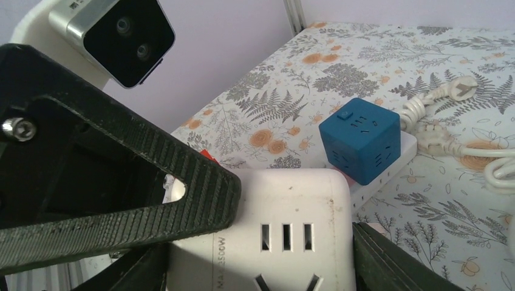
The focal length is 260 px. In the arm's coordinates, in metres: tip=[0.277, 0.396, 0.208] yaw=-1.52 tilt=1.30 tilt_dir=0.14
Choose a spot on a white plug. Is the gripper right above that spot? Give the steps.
White plug: at (283, 250)
Spot straight below the gripper: (263, 240)
Offset right in the image ≈ 0.010 m
Offset up in the image ≈ -0.012 m
Image right, in the arm's axes = (cos(yaw), sin(yaw)) = (cos(-1.52), sin(-1.52)) = (0.051, -0.999)
Image up, in the arm's axes = (-sin(yaw), cos(yaw)) = (0.999, 0.051)
Move = offset right × image right + offset up × image up = 0.010 × (0.051, -0.999) + (-0.012) × (0.999, 0.051) = (-0.011, -0.011) m
Goal = tip + move = (0.277, 0.396) + (-0.011, -0.011) = (0.266, 0.385) m
Distance to move = √((-0.011)² + (-0.011)²) = 0.016 m
Lined up (within 0.02 m)? 0.016 < 0.02, so yes
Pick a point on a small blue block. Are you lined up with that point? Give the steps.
Small blue block: at (360, 131)
Spot straight below the gripper: (263, 240)
Offset right in the image ≈ 0.066 m
Offset up in the image ≈ 0.153 m
Image right, in the arm's axes = (cos(yaw), sin(yaw)) = (cos(-1.52), sin(-1.52)) = (0.051, -0.999)
Image up, in the arm's axes = (-sin(yaw), cos(yaw)) = (0.999, 0.051)
Move = offset right × image right + offset up × image up = 0.066 × (0.051, -0.999) + 0.153 × (0.999, 0.051) = (0.156, -0.058) m
Goal = tip + move = (0.277, 0.396) + (0.156, -0.058) = (0.433, 0.338) m
Distance to move = √(0.156² + (-0.058)²) = 0.166 m
Lined up (within 0.02 m)? 0.166 ≥ 0.02, so no
